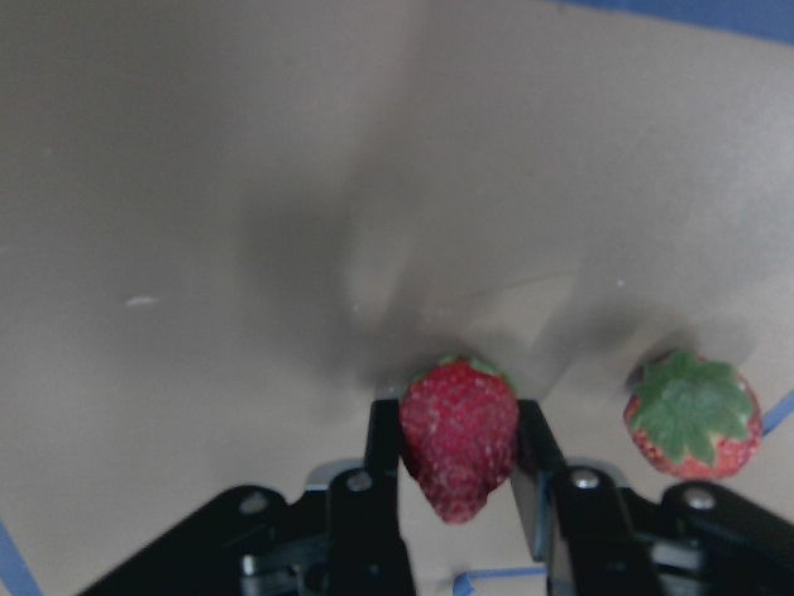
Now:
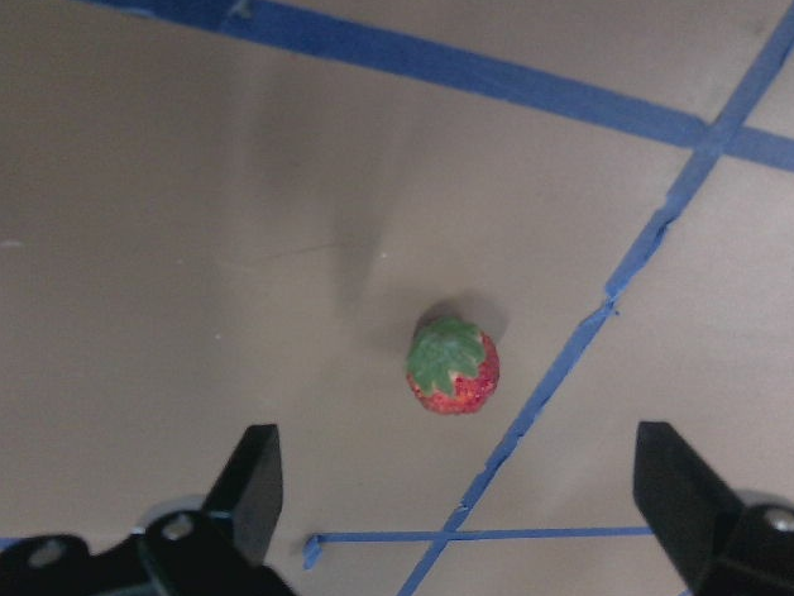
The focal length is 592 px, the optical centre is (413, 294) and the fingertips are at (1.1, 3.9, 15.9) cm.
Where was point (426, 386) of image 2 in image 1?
[675, 451]
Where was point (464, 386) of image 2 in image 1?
[729, 451]
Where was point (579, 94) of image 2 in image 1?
out of view
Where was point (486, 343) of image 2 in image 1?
[747, 390]
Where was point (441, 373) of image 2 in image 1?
[698, 436]
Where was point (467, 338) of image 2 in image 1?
[728, 387]
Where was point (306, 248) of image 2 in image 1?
[521, 281]
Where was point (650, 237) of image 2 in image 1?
out of view
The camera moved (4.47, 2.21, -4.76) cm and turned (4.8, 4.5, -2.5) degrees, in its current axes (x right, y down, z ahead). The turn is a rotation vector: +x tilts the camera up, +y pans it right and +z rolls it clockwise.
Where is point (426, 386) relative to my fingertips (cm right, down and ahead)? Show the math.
In image 1: (675, 451)
Lens distortion: small
Without the rotation = (675, 451) rotated by (-4.8, -4.5, 2.5) degrees = (619, 510)
Shift in x = 619 - 426 = 193 px
Pixels from centre = 619 - 413 = 206 px
Depth = (focal length × move right - pixels from centre × move ahead) / shift = (592 × 4.47 - 206 × (-4.76)) / 193 = (2646.24 - (-980.56)) / 193 = 3626.8 / 193 = 18.8 cm
Right of the camera = (x - centre x) × depth / focal length = (426 - 413) × 18.8 / 592 = 0.4 cm
Down from the camera = (y - centre y) × depth / focal length = (386 - 294) × 18.8 / 592 = 2.9 cm
Offset = (right, down, depth) - fingertips = (0.4, 2.9, 18.8) - (1.1, 3.9, 15.9) = (-0.7, -1.0, 2.9) cm
Between the fingers? no
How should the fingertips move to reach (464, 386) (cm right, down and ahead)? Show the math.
In image 1: (729, 451)
Lens distortion: small
Without the rotation = (729, 451) rotated by (-4.8, -4.5, 2.5) degrees = (671, 511)
Shift in x = 671 - 464 = 207 px
Pixels from centre = 671 - 413 = 258 px
Depth = (focal length × move right - pixels from centre × move ahead) / shift = (592 × 4.47 - 258 × (-4.76)) / 207 = (2646.24 - (-1228.08)) / 207 = 3874.32 / 207 = 18.7 cm
Right of the camera = (x - centre x) × depth / focal length = (464 - 413) × 18.7 / 592 = 1.6 cm
Down from the camera = (y - centre y) × depth / focal length = (386 - 294) × 18.7 / 592 = 2.9 cm
Offset = (right, down, depth) - fingertips = (1.6, 2.9, 18.7) - (1.1, 3.9, 15.9) = (0.5, -1.0, 2.8) cm
Between the fingers? no
